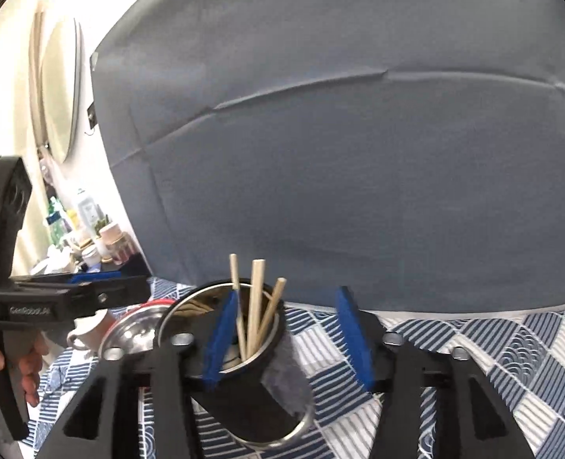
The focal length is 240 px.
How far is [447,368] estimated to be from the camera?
0.057 meters

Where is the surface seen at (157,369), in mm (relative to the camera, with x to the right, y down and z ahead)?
(-40, 44, 60)

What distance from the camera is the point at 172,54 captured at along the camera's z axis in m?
0.260

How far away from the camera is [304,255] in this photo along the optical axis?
327 millimetres

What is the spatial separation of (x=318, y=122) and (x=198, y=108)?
6.56 inches

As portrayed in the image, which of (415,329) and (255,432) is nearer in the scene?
(255,432)

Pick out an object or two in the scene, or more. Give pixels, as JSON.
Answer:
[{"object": "round mirror", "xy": [63, 89]}]

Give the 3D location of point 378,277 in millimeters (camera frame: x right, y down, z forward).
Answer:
(126, 63, 295)

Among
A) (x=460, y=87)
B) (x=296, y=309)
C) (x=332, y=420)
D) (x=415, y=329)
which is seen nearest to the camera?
(x=460, y=87)

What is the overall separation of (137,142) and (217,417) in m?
0.441

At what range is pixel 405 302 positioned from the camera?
29.5cm

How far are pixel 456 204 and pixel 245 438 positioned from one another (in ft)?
1.099

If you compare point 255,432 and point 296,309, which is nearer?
point 255,432

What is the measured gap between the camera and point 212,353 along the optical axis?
0.237 feet

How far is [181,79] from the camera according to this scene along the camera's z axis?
275 millimetres

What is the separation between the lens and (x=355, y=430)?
7.07 inches

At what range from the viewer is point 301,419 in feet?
0.617

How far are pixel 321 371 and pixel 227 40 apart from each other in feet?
1.413
